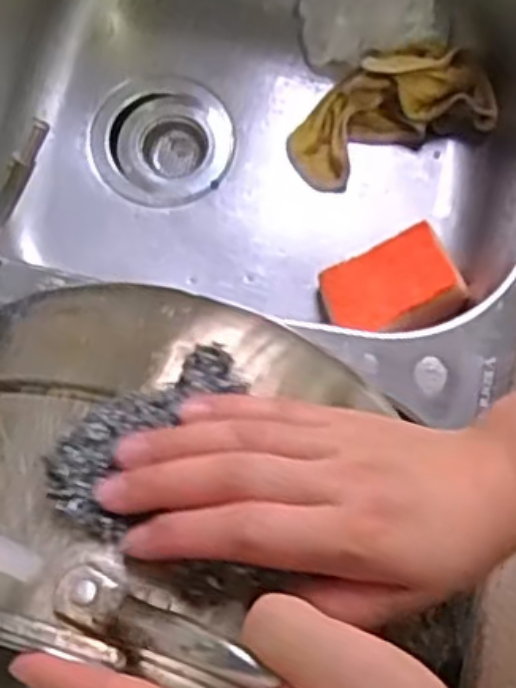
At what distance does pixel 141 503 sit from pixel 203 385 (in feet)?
0.18

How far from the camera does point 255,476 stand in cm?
32.6

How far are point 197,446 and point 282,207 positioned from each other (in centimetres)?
39.7

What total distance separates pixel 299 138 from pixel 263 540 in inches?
18.16

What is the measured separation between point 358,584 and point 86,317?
17.1cm

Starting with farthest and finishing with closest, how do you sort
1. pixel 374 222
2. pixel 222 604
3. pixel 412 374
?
pixel 374 222 > pixel 412 374 > pixel 222 604

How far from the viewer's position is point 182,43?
0.74 m

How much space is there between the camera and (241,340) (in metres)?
0.41

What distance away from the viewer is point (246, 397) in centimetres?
35.3

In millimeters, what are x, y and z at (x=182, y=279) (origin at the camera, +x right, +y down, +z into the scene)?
(-57, -49, 688)

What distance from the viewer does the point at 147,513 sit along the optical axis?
0.33m

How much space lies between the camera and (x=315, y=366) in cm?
43.2

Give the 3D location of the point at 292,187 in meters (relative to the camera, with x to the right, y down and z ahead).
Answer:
(0.026, -0.121, 0.699)

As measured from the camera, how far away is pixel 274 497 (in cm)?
32.3

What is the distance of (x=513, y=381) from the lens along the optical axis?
498 millimetres

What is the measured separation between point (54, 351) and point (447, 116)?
437mm

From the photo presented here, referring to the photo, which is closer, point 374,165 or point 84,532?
point 84,532

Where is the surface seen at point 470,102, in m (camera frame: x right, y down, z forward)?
(0.162, -0.185, 0.687)

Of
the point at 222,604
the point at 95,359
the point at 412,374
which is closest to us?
the point at 222,604

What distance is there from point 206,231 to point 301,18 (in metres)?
0.20

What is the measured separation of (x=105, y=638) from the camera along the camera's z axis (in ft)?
1.01

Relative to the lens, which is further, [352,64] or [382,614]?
[352,64]

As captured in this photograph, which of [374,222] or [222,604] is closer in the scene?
[222,604]
